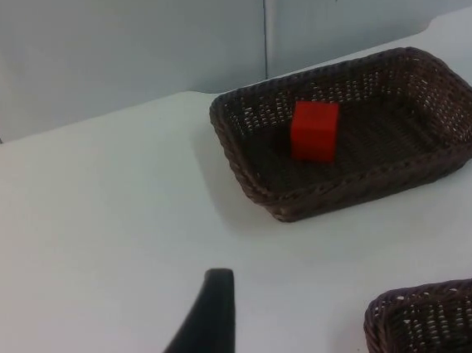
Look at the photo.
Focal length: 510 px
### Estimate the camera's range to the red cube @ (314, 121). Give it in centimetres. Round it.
About 57 cm.

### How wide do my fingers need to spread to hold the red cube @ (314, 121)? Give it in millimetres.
About 48 mm.

